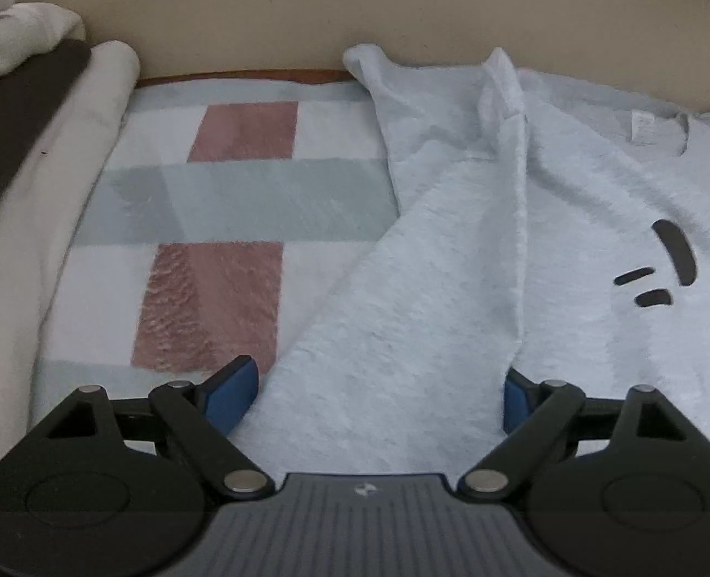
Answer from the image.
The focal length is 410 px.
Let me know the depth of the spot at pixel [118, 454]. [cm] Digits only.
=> 6.4
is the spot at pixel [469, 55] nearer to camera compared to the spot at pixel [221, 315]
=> Nope.
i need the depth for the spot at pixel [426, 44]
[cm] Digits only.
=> 27.5
